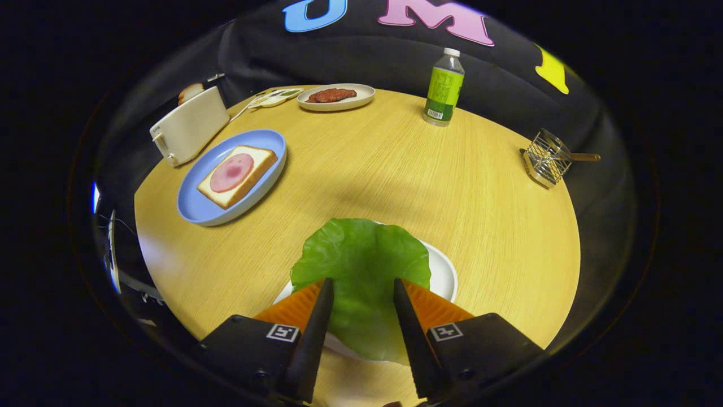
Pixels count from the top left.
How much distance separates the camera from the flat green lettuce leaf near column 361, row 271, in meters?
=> 0.150 m
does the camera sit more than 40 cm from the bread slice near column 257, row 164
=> no
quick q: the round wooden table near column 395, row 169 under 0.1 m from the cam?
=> no
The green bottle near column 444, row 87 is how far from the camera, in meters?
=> 0.248 m
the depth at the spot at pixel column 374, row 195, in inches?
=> 9.0 in
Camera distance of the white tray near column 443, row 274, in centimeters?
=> 15.8 cm
